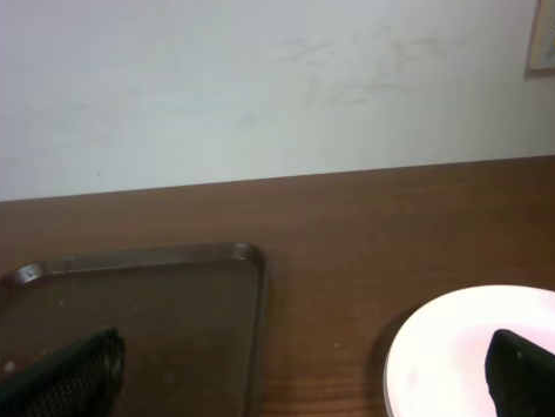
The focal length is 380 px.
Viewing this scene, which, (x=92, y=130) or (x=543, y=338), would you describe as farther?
(x=92, y=130)

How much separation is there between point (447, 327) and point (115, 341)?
11.03 inches

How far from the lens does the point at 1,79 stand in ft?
1.926

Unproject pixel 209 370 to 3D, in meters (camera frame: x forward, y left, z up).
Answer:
(0.306, 0.054, -0.129)

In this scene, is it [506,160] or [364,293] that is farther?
[506,160]

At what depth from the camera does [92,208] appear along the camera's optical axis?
61.6 cm

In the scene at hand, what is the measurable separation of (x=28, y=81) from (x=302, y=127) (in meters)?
0.414

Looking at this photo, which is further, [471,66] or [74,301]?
[471,66]

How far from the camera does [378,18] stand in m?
0.523

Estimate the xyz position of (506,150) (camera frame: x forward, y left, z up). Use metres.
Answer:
(0.602, -0.378, 0.095)

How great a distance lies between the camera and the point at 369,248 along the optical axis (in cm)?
43.1

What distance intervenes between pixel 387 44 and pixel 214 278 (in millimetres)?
406

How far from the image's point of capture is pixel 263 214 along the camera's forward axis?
533mm

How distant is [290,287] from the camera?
15.22 inches

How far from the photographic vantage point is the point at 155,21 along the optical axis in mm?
541

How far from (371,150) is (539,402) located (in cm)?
56.7

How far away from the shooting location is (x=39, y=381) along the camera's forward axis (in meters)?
0.070
